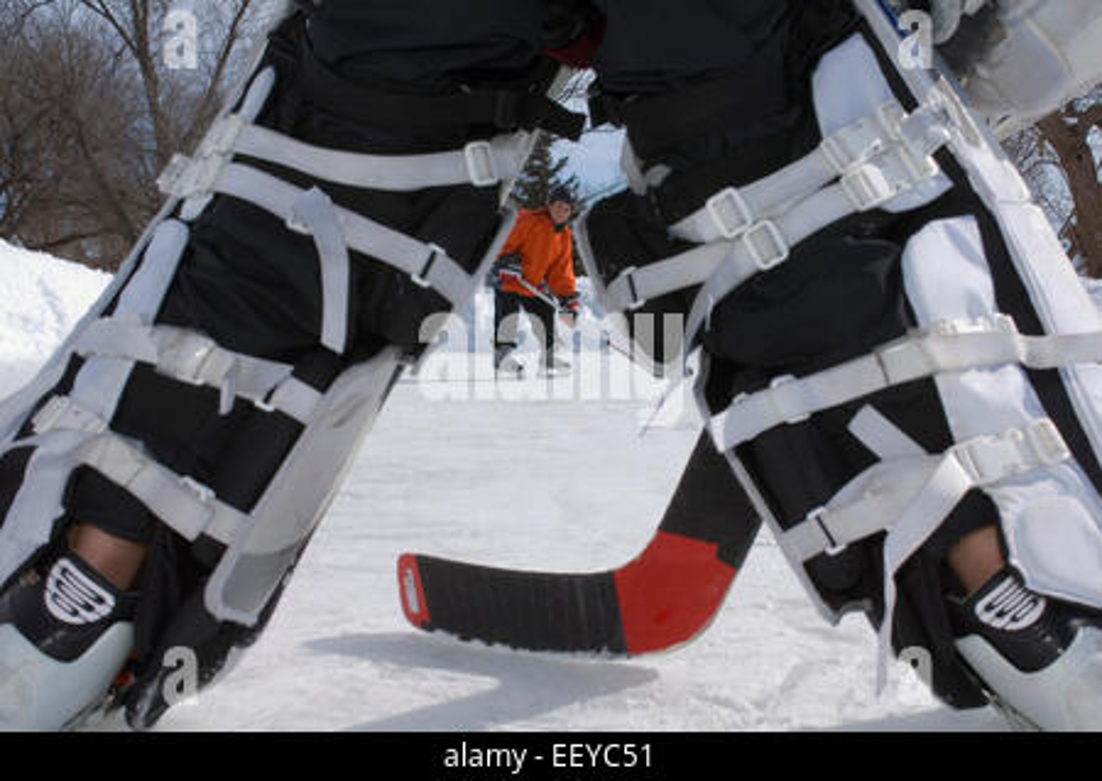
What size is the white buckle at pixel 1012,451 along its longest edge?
About 10 cm
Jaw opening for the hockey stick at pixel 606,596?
About 10 cm
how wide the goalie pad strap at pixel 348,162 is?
About 3 cm
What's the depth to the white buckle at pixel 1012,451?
About 124 cm
